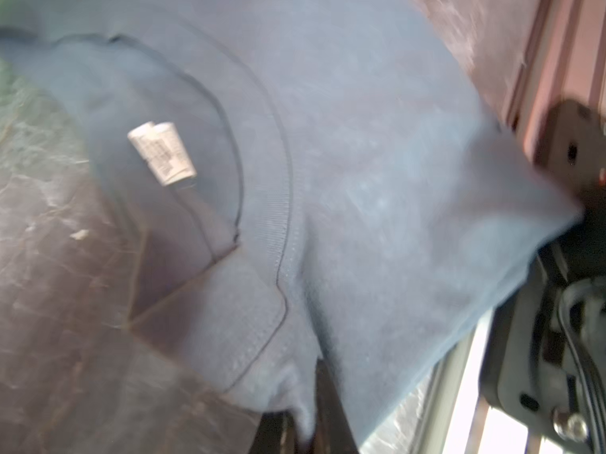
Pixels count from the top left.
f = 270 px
**Question:** I need to know if the point at (394, 76) is closer than 3.9 in to the camera. Return JSON.
**Answer:** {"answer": false}

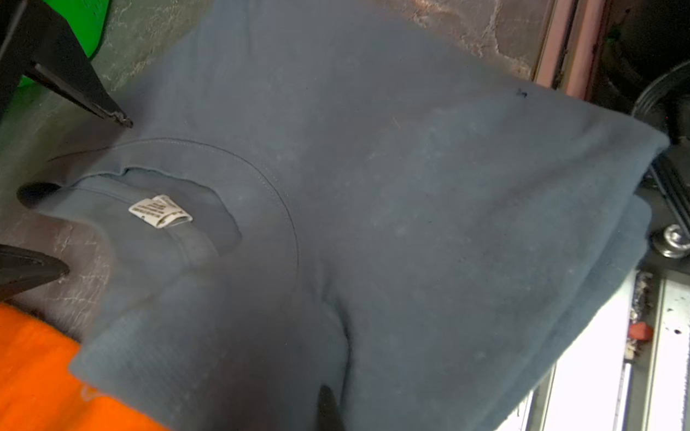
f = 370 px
**Question:** I need to know if the point at (512, 387) is closer than 4 in to the camera. Return JSON.
**Answer:** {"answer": false}

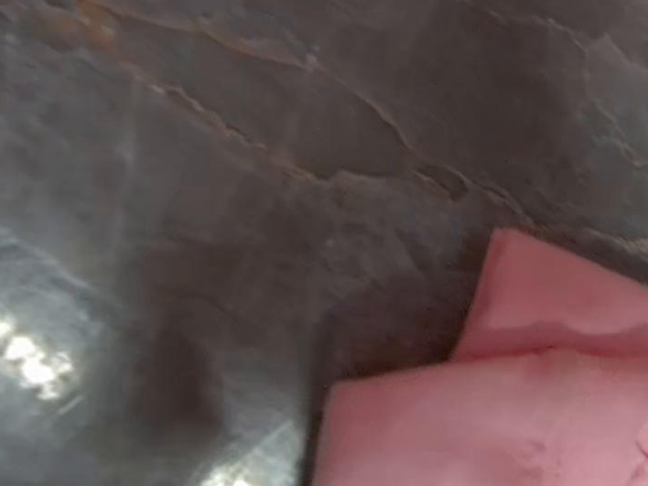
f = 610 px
**Question:** I need to know if the point at (307, 219) is closer than 3 in to the camera. Return JSON.
**Answer:** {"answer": false}

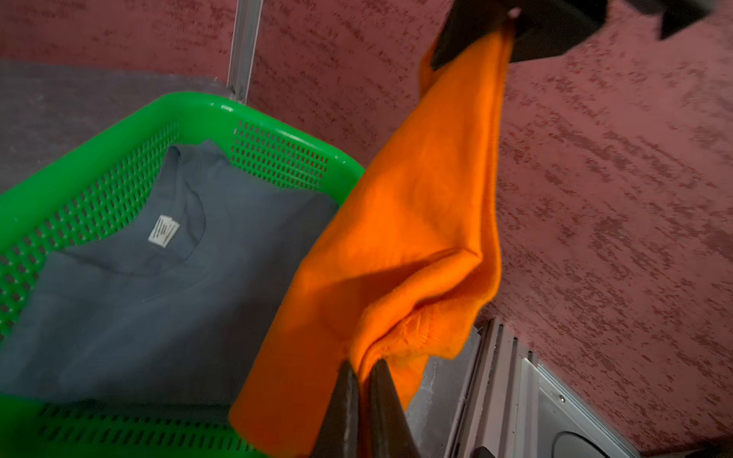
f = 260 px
**Question:** I need to know if the point at (166, 134) is closer than 20 in to the camera. Return JSON.
**Answer:** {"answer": true}

